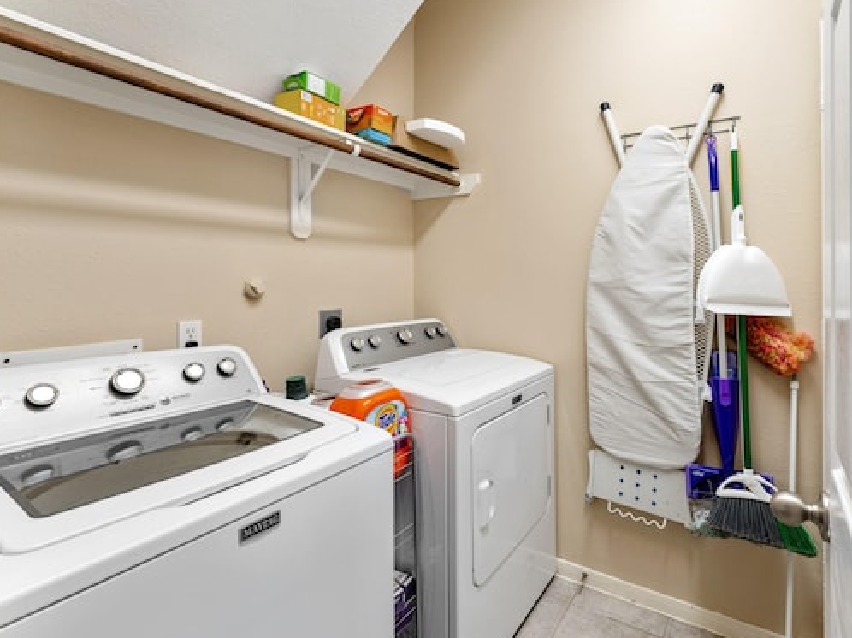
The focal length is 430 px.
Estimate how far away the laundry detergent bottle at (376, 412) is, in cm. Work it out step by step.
Opposite edges: (340, 391), (411, 466)
Real span ~ 31.8 cm
Apparent span = sqrt((411 - 340)**2 + (466 - 391)**2) = 103 px
Depth = focal length * real span / apparent span = 430 * 31.8 / 103 = 132.8 cm
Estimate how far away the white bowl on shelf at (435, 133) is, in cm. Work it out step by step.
Opposite edges: (406, 121), (465, 142)
Real span ~ 29.8 cm
Apparent span = sqrt((465 - 406)**2 + (142 - 121)**2) = 63 px
Depth = focal length * real span / apparent span = 430 * 29.8 / 63 = 203.4 cm
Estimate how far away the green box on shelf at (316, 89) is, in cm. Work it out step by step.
Opposite edges: (283, 80), (342, 95)
Real span ~ 22.7 cm
Apparent span = sqrt((342 - 283)**2 + (95 - 80)**2) = 61 px
Depth = focal length * real span / apparent span = 430 * 22.7 / 61 = 160.0 cm
